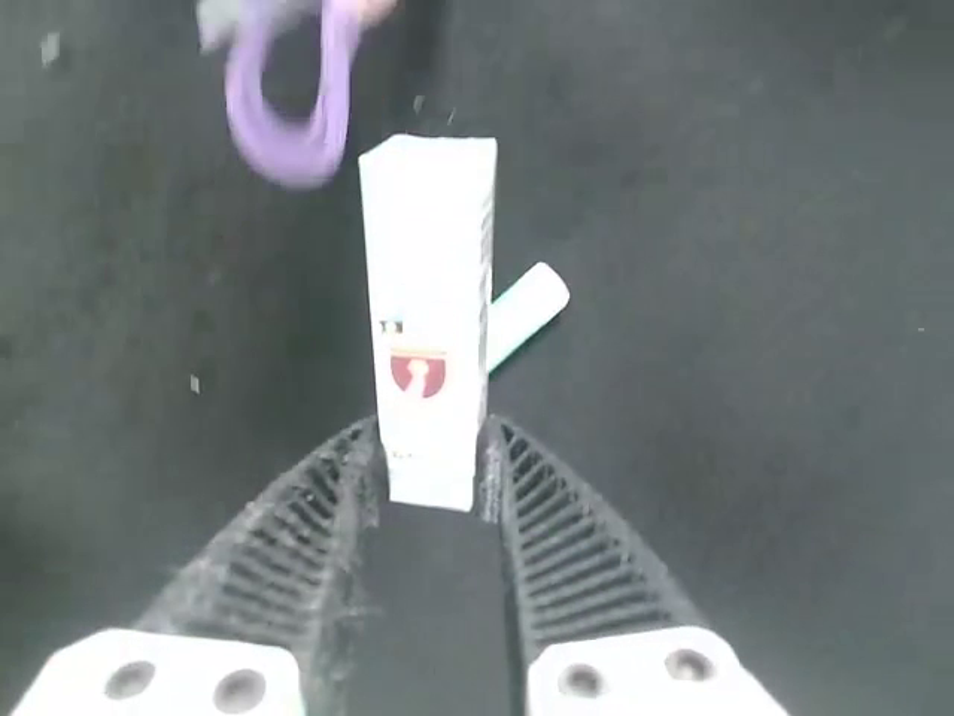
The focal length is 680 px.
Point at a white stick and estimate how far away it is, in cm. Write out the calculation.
Pixel: (523, 312)
Edges: (499, 296), (534, 334)
Apparent size = √((534 − 499)² + (334 − 296)²) = 52 px
Physical size ≈ 2.2 cm
Distance from the camera = focal length × physical size ÷ apparent size = 680 × 2.2 ÷ 52 = 28.8 cm
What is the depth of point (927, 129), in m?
0.313
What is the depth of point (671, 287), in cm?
29.8
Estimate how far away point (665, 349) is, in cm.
29.7
